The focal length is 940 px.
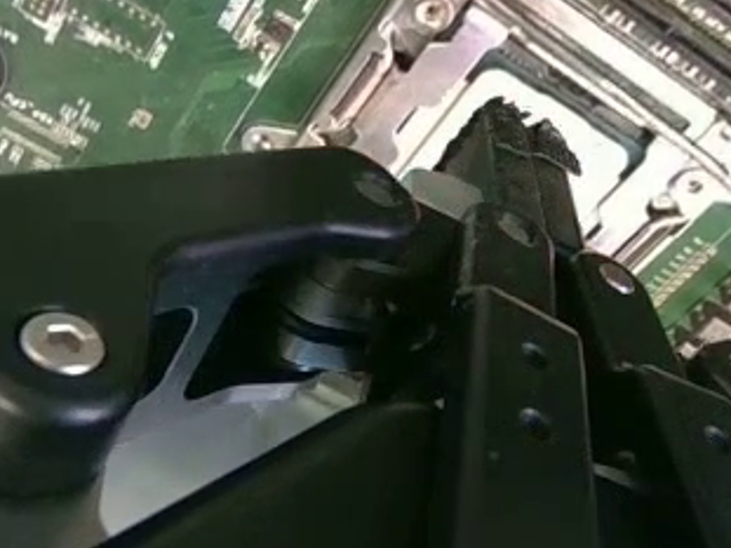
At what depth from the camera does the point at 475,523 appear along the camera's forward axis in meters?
0.069

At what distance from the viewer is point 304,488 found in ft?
0.244

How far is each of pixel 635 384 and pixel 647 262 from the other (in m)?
0.122

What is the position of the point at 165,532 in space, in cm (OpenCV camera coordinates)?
(-1.4, 1.8, 6.7)

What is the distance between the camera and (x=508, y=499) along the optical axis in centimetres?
7.3

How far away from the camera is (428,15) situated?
18.3 cm

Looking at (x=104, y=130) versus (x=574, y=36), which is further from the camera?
(x=104, y=130)

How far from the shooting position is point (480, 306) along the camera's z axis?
96 millimetres

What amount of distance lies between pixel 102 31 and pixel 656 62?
4.62 inches

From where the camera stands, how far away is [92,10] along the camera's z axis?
0.199 meters

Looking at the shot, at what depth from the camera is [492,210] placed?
12.2 centimetres

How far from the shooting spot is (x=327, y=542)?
0.071 m

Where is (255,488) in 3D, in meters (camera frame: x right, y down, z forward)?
(-0.008, 0.016, 0.073)

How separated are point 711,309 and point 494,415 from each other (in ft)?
0.517

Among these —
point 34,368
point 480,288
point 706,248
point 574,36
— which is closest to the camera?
point 34,368

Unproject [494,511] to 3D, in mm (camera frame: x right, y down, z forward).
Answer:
(10, 18, 71)

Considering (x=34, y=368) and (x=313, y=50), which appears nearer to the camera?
(x=34, y=368)

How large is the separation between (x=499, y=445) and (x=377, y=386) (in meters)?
0.035

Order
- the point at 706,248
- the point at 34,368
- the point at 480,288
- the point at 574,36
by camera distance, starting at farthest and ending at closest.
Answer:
the point at 706,248
the point at 574,36
the point at 480,288
the point at 34,368

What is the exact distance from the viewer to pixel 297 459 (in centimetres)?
7.8

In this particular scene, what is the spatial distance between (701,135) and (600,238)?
0.106 ft

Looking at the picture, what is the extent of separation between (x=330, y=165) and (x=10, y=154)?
0.455 feet

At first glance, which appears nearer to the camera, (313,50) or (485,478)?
(485,478)
